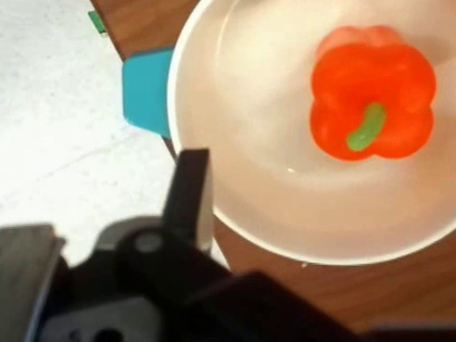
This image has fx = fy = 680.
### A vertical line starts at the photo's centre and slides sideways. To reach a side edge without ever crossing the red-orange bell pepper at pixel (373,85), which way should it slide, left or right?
left

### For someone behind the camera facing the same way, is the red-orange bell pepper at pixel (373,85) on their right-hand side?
yes

